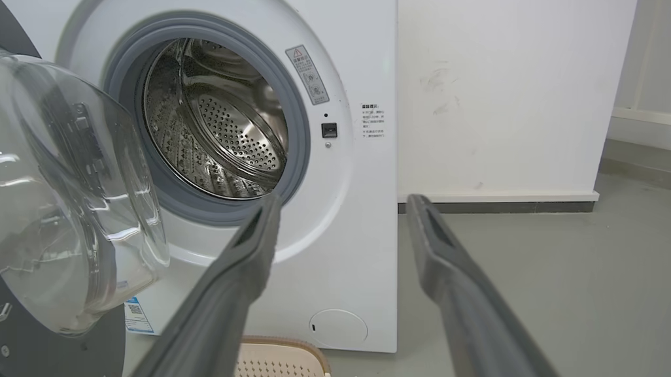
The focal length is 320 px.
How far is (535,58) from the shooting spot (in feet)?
2.994

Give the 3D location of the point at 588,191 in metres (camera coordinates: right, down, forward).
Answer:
(0.841, 0.011, 1.051)

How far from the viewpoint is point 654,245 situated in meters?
0.891

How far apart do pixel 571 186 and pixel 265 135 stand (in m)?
1.000

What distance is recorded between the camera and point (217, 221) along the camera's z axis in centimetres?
58.2

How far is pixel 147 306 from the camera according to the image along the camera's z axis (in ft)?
2.263

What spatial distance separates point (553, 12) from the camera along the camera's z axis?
861 mm

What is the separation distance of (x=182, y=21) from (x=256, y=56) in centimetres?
11.2

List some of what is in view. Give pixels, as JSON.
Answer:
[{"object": "door", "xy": [51, 183]}]

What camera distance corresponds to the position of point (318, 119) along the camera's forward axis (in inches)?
18.70

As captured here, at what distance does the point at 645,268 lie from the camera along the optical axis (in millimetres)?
815

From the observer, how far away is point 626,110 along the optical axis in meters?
1.250

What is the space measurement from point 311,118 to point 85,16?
35.8 cm

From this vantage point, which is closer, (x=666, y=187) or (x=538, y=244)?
(x=538, y=244)

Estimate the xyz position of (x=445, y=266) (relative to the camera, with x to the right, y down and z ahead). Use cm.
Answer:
(2.7, 1.9, 8.0)

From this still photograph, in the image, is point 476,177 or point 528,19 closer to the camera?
point 528,19

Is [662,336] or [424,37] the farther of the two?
[424,37]

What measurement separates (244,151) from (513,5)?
85.3 centimetres
